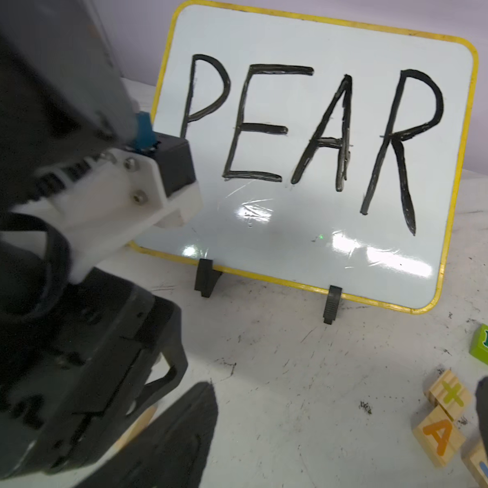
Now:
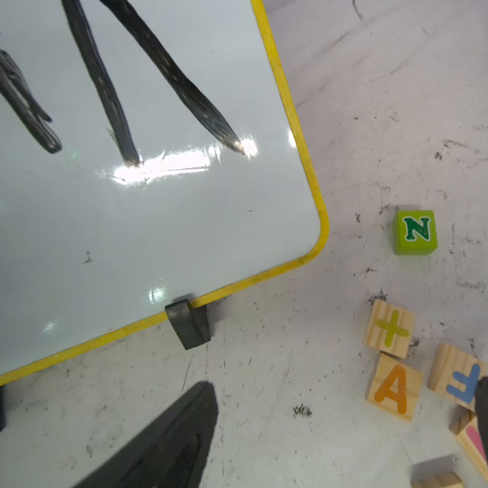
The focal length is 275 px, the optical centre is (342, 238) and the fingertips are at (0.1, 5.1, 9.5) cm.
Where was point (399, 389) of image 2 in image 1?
[443, 436]
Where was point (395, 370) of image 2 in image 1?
[444, 422]
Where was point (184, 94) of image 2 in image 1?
[403, 197]
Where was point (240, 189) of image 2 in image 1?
[402, 251]
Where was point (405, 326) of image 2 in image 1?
[462, 399]
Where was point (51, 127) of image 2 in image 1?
[343, 182]
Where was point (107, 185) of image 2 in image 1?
[345, 215]
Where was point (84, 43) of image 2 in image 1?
[378, 162]
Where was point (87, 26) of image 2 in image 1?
[383, 157]
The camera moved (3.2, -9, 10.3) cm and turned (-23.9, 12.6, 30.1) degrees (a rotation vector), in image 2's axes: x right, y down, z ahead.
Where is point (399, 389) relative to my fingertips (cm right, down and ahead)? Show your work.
Match in image 1: (443, 436)
Lens distortion: small
Corrected for the turn = (443, 436) rotated by (23.9, -12.6, -30.1) degrees = (412, 248)
Parallax in y = 248 - 389 = -141 px
Pixels from centre = 248 - 238 = 10 px
Depth = (focal length * move down - pixels from centre * move ahead) / parallax = (275 * (-9) - 10 * 10.3) / (-141) = (-2475 - 103) / (-141) = -2578 / (-141) = 18.3 cm
Right of the camera ≈ 3.8 cm
Down from the camera ≈ 9.4 cm
From the fingertips = (right, down, depth) - fingertips = (3.8, 9.4, 18.3) - (0.1, 5.1, 9.5) = (3.7, 4.3, 8.8) cm
Is that point where the fingertips would close? no
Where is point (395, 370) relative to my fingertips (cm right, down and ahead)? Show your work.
Match in image 1: (444, 422)
Lens distortion: small
Corrected for the turn = (444, 422) rotated by (23.9, -12.6, -30.1) degrees = (409, 238)
Parallax in y = 238 - 370 = -132 px
Pixels from centre = 238 - 238 = 0 px
Depth = (focal length * move down - pixels from centre * move ahead) / parallax = (275 * (-9) - 0 * 10.3) / (-132) = (-2475 - 0) / (-132) = -2475 / (-132) = 18.8 cm
Right of the camera ≈ 3.6 cm
Down from the camera ≈ 8.5 cm
From the fingertips = (right, down, depth) - fingertips = (3.6, 8.5, 18.8) - (0.1, 5.1, 9.5) = (3.5, 3.4, 9.3) cm
Is that point where the fingertips would close? no
